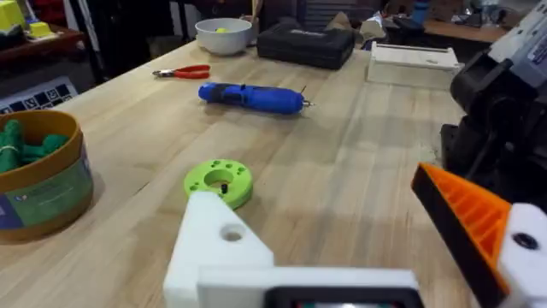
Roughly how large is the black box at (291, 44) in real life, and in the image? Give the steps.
True size ≈ 24.9 cm
Opposite edges: (257, 40), (351, 51)
Size in the image = √((351 − 257)² + (51 − 40)²) = 95 px
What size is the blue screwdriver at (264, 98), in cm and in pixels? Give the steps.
True size ≈ 22.5 cm
Opposite edges: (198, 90), (312, 104)
Size in the image = √((312 − 198)² + (104 − 90)²) = 115 px
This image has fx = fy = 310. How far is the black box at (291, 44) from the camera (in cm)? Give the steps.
Depth = focal length × true size / size in the image = 310 × 24.9 / 95 = 81.3 cm
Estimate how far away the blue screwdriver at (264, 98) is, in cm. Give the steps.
Depth = focal length × true size / size in the image = 310 × 22.5 / 115 = 60.7 cm
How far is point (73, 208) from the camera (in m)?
0.357
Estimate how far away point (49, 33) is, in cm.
134.4
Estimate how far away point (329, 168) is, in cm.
46.1
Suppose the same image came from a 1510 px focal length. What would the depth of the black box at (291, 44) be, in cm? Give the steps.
Depth = focal length × true size / size in the image = 1510 × 24.9 / 95 = 395.8 cm
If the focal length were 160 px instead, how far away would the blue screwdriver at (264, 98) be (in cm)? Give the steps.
Depth = focal length × true size / size in the image = 160 × 22.5 / 115 = 31.3 cm
